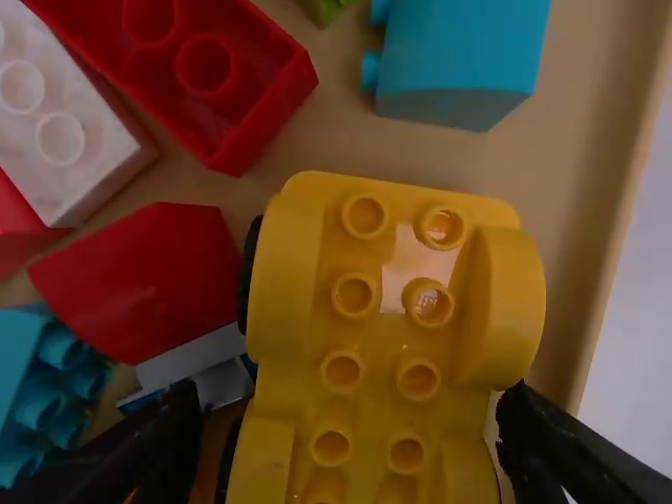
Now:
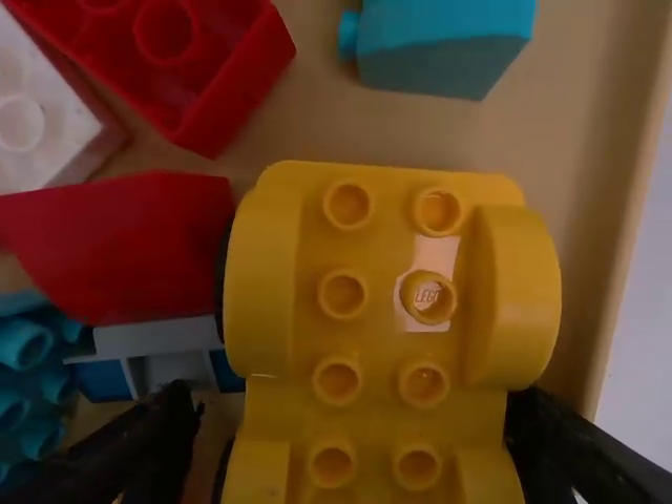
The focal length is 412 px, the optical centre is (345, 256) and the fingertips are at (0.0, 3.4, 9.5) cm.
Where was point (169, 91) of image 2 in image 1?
[201, 116]
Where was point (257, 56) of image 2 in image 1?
[286, 90]
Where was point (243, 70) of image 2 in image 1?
[273, 103]
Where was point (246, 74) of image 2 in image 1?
[275, 105]
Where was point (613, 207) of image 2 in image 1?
[599, 235]
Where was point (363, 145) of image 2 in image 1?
[377, 166]
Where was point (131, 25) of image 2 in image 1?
[174, 59]
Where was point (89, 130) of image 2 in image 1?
[126, 149]
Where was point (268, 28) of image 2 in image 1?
[298, 69]
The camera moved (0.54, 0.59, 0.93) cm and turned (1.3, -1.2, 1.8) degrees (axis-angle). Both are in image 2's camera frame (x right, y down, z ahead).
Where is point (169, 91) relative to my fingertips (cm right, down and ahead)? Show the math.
Match in image 1: (201, 116)
Lens distortion: small
Without the rotation = (201, 116) rotated by (-1.3, 1.2, -1.8) degrees = (208, 132)
Disparity in y = 132 - 91 = 41 px
Pixels from centre = 132 - 256 = -124 px
Depth = (focal length · move down - pixels from centre · move ahead) / disparity = (412 · 0.59 - (-124) · 0.93) / 41 = (243.08 - (-115.32)) / 41 = 358.4 / 41 = 8.7 cm
Right of the camera = (x - centre x) · depth / focal length = (169 - 345) · 8.7 / 412 = -3.7 cm
Down from the camera = (y - centre y) · depth / focal length = (91 - 256) · 8.7 / 412 = -3.5 cm
From the fingertips = (right, down, depth) - fingertips = (-3.7, -3.5, 8.7) - (0.0, 3.4, 9.5) = (-3.7, -6.9, -0.8) cm
Would the fingertips close on that exact spot? no
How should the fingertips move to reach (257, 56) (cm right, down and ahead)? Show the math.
Match in image 1: (286, 90)
Lens distortion: small
Without the rotation = (286, 90) rotated by (-1.3, 1.2, -1.8) degrees = (290, 103)
Disparity in y = 103 - 56 = 47 px
Pixels from centre = 103 - 256 = -153 px
Depth = (focal length · move down - pixels from centre · move ahead) / disparity = (412 · 0.59 - (-153) · 0.93) / 47 = (243.08 - (-142.29)) / 47 = 385.37 / 47 = 8.2 cm
Right of the camera = (x - centre x) · depth / focal length = (257 - 345) · 8.2 / 412 = -1.8 cm
Down from the camera = (y - centre y) · depth / focal length = (56 - 256) · 8.2 / 412 = -4.0 cm
From the fingertips = (right, down, depth) - fingertips = (-1.8, -4.0, 8.2) - (0.0, 3.4, 9.5) = (-1.8, -7.4, -1.3) cm
Would the fingertips close on that exact spot? no
